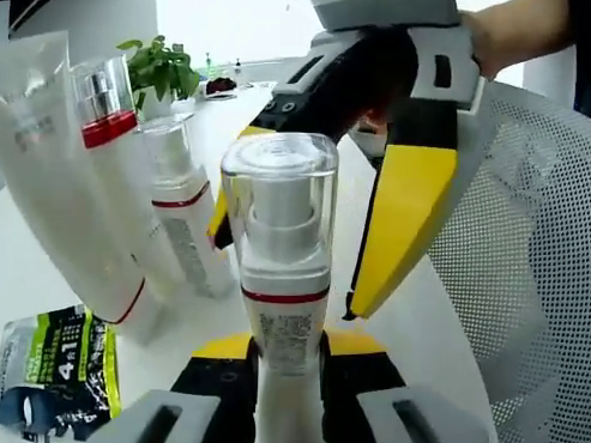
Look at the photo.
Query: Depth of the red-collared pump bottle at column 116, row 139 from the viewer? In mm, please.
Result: 107 millimetres
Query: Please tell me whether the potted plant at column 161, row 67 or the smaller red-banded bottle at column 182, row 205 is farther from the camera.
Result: the potted plant
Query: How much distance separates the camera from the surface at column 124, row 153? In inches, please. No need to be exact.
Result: 4 inches
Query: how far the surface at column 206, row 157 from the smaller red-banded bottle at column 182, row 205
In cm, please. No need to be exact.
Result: 31 centimetres
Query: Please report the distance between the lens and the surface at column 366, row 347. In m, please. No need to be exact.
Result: 0.09 metres
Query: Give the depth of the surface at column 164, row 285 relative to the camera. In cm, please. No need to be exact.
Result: 17 centimetres
